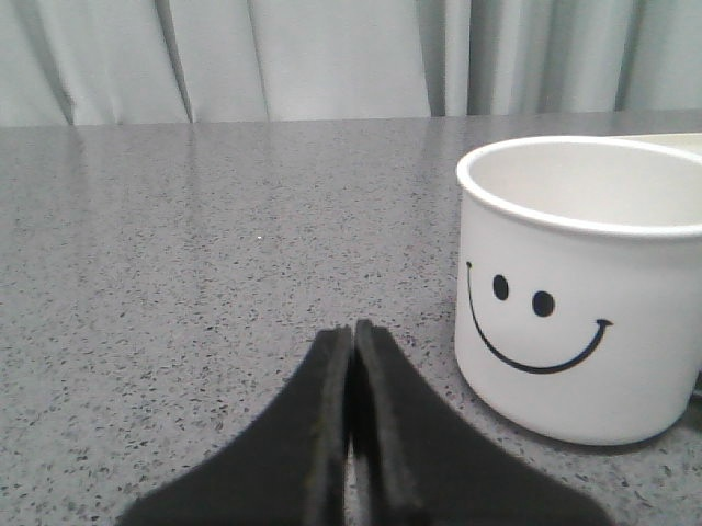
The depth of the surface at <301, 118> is 24.7in.
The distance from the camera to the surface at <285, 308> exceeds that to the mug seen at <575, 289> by 4.4in.
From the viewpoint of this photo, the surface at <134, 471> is 7.1in away.
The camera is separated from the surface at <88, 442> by 7.6in.
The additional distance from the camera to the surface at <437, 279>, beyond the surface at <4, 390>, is 2.7in.
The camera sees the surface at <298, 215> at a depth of 14.6in.
